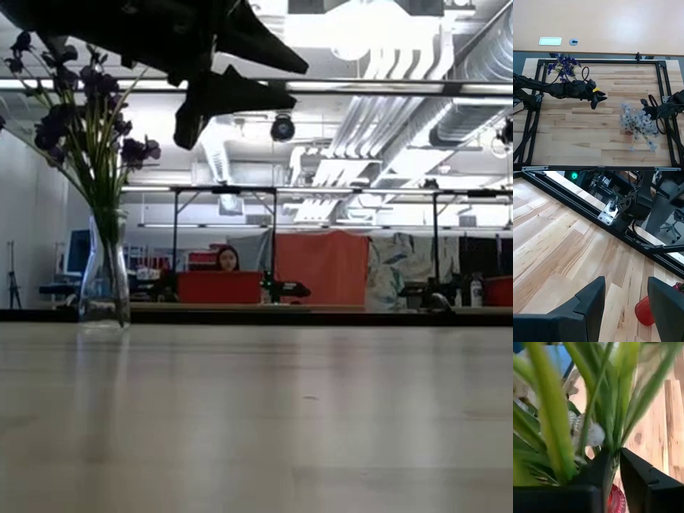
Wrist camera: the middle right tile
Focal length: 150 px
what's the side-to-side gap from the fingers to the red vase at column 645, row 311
60 mm to the right.
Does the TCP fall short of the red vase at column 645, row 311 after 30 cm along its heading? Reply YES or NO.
NO.
